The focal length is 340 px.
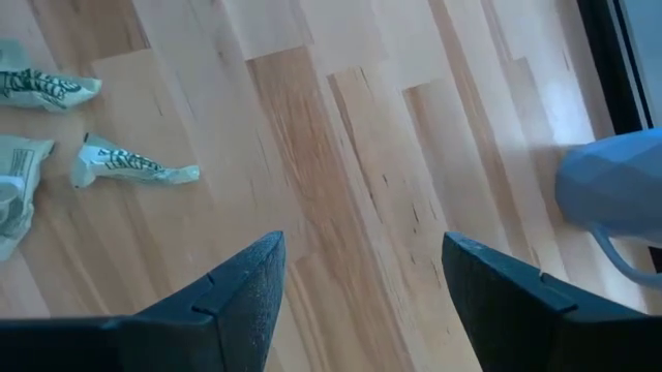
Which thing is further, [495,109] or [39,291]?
[495,109]

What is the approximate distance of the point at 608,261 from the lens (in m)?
0.278

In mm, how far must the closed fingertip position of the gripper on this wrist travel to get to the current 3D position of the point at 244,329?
49

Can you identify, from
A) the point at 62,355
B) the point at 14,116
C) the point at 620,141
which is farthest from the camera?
the point at 620,141

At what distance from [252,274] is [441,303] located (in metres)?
0.187

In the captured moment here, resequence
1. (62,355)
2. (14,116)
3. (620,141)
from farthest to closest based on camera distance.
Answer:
(620,141), (14,116), (62,355)

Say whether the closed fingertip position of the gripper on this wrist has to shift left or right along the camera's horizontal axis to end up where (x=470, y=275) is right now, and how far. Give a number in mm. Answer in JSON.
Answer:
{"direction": "right", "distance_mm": 25}

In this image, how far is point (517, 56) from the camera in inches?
9.98

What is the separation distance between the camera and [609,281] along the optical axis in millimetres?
278

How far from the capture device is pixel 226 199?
0.186 m

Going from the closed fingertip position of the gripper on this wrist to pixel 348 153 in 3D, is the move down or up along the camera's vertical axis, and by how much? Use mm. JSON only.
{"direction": "up", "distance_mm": 39}

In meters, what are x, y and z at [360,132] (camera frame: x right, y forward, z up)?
(0.017, 0.212, 0.034)

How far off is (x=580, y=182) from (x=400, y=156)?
0.137 meters

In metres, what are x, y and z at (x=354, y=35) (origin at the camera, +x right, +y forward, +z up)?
(0.013, 0.213, 0.096)

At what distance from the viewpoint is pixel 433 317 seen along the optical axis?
0.226 m

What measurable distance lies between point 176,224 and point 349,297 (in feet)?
0.357

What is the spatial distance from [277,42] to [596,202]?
23.7 centimetres

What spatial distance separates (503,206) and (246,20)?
213mm

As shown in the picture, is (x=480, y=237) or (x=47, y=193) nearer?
(x=47, y=193)

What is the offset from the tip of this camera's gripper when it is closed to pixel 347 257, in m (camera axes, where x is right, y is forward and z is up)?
(-0.002, 0.098, -0.025)

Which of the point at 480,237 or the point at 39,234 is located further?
the point at 480,237

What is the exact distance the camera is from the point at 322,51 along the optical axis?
206mm

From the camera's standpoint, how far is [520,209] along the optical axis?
251 mm

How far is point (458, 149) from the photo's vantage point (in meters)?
0.235

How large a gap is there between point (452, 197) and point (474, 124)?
2.20 inches

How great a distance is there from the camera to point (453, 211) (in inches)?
9.15

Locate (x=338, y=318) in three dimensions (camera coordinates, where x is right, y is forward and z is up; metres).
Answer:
(0.003, 0.205, -0.081)
